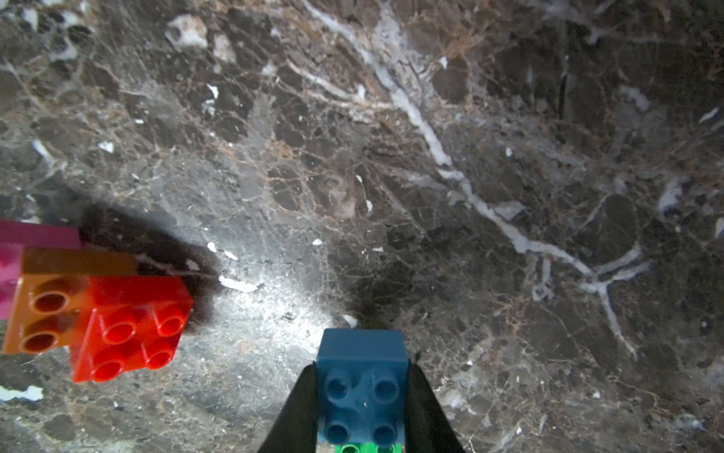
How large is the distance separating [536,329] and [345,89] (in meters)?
0.14

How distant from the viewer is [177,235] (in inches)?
4.72

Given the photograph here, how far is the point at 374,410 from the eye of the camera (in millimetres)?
88

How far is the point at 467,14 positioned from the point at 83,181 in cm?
18.1

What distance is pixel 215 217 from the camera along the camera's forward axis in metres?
0.12

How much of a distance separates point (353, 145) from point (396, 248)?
4.9cm

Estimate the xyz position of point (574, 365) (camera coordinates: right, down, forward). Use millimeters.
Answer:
(115, 66, 134)

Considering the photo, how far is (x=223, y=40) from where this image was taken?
0.11 m

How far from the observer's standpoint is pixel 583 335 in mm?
131

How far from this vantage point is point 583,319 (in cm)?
13.0

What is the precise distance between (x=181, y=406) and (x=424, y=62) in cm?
19.9

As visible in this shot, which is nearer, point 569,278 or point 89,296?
point 89,296

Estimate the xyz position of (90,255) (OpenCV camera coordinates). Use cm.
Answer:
(-11.3, 0.9, 10.6)

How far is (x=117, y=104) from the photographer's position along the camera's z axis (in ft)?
0.36

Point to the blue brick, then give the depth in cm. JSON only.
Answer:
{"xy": [361, 382], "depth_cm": 8.7}

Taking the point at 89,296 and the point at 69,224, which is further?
the point at 69,224

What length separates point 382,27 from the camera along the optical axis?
106 mm
